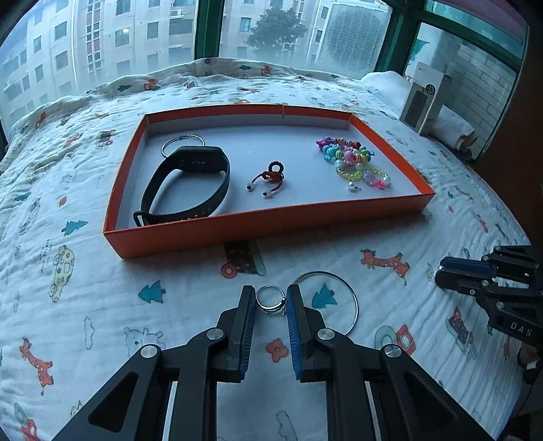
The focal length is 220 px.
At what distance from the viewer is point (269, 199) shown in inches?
7.31

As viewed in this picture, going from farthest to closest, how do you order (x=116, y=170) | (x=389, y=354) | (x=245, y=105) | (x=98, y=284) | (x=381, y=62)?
(x=381, y=62), (x=245, y=105), (x=116, y=170), (x=98, y=284), (x=389, y=354)

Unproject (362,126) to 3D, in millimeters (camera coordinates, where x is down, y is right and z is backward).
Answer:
(-143, 135, -290)

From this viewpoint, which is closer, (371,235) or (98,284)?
(98,284)

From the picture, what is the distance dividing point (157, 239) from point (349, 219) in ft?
0.477

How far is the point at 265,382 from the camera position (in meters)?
0.095

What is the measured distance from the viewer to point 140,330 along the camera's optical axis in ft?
0.335

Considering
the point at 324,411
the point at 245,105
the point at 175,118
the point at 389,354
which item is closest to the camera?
the point at 389,354

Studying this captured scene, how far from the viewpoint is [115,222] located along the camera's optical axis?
0.128 metres

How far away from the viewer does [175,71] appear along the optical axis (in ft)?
1.201

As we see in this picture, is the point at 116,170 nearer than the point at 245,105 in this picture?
Yes

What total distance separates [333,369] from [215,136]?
0.836 feet

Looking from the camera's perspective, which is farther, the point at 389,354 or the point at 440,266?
the point at 440,266

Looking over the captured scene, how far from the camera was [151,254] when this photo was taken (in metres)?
0.135

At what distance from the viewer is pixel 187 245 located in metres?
0.140

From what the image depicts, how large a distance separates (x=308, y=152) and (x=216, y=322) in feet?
0.678

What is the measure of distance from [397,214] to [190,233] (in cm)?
18.8

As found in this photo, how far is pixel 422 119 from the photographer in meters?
0.389

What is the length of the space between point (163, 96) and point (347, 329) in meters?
0.444

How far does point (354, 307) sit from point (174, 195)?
0.165 metres

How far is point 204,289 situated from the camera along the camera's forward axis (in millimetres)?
128

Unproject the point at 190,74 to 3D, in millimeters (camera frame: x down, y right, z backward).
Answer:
(-318, -173, -380)

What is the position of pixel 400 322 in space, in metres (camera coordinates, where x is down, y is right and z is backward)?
(0.071, 0.093, -0.126)
